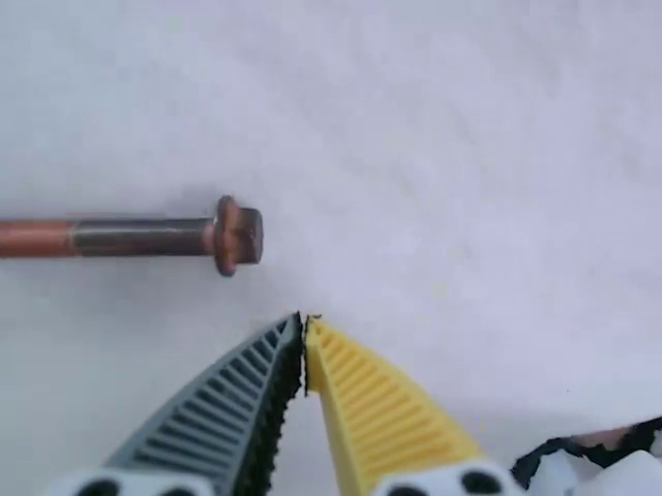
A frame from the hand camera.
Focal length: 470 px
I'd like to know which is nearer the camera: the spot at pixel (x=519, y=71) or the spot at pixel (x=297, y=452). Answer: spot at pixel (x=519, y=71)
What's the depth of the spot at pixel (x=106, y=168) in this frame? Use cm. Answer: 12.6
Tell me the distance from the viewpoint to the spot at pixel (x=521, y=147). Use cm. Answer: 13.7
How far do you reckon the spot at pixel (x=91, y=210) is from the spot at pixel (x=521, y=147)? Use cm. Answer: 12.5
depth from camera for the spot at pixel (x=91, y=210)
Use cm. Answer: 13.2
